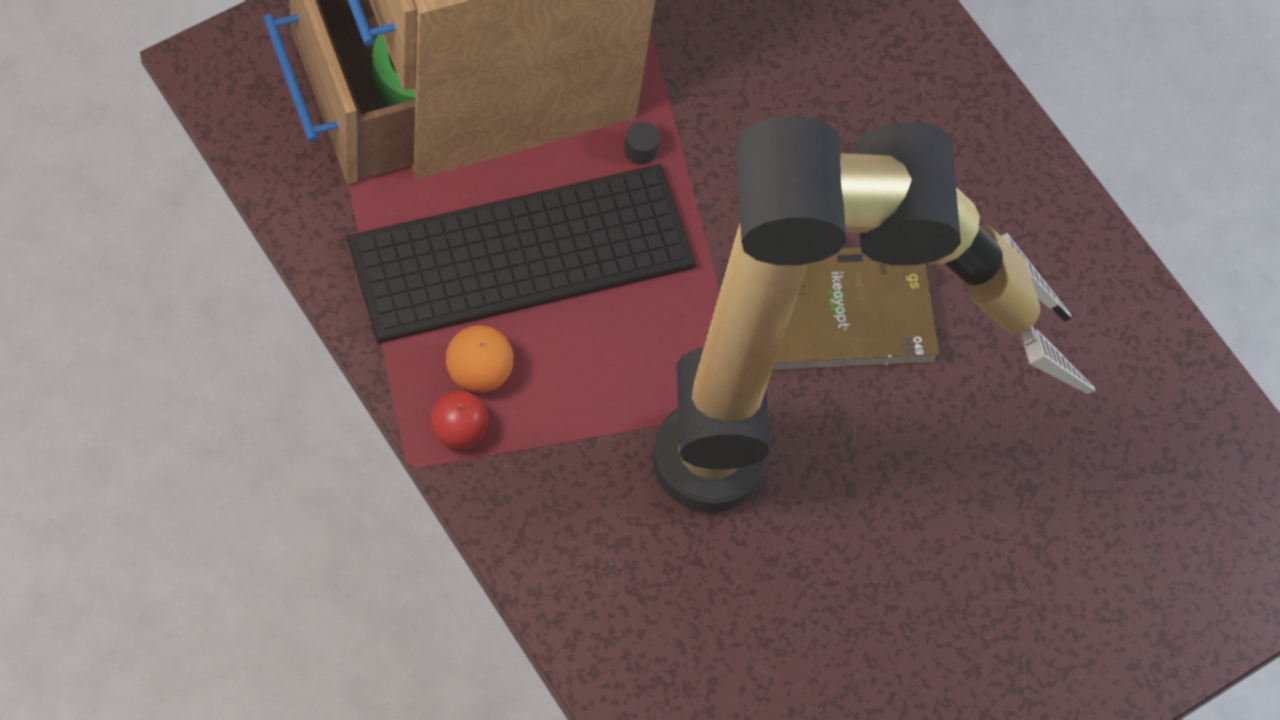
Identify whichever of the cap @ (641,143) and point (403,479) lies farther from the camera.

That's point (403,479).

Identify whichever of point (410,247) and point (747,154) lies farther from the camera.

That's point (410,247).

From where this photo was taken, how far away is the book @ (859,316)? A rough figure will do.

The book @ (859,316) sits about 3.1 m away.

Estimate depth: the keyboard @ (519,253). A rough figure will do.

Depth: 3.1 m.

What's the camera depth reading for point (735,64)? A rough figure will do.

It's roughly 3.2 m from the lens.

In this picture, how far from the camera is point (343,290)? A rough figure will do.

Looks like 3.0 m.

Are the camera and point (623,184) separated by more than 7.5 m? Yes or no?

no

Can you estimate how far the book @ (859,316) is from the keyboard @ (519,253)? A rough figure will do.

My estimate is 0.4 m.

